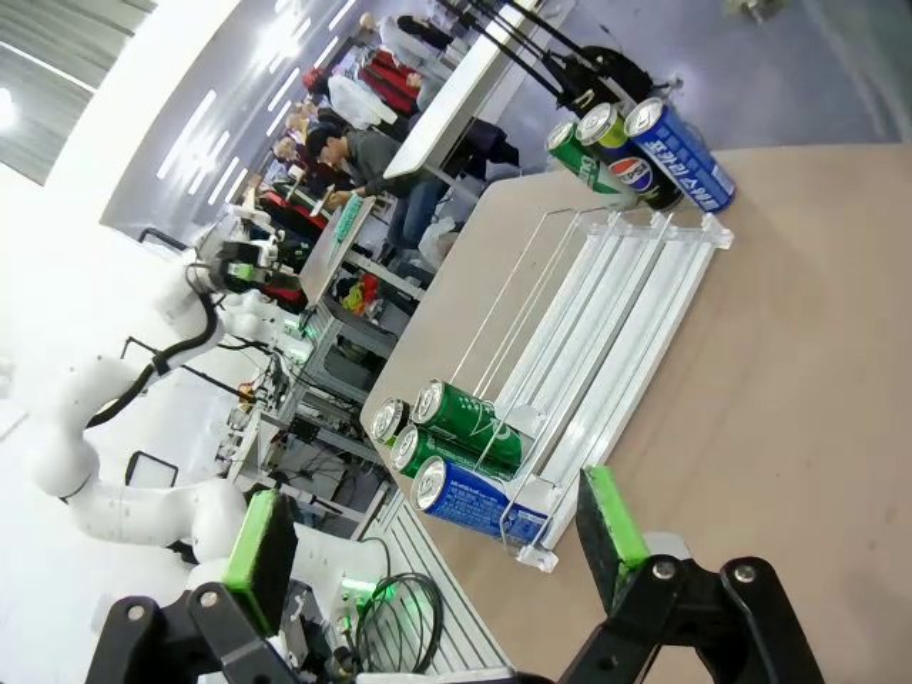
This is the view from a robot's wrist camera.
**Question:** Keeping the blue can at (653, 127) where it is, which way must the green can at (453, 413) be moved to reach it, right or left?
**Answer:** right

**Question:** To move the rack at (567, 374) onto the spot where the green can at (453, 413) is, which way and how far in camera left/right, up/down and forward/back?
**Answer:** left: 12.8 cm, then down: 3.6 cm, then back: 7.1 cm

**Question:** Is the green can at (453, 413) wider than what fits between fingers that open to 3 cm? Answer yes or no.
**Answer:** yes

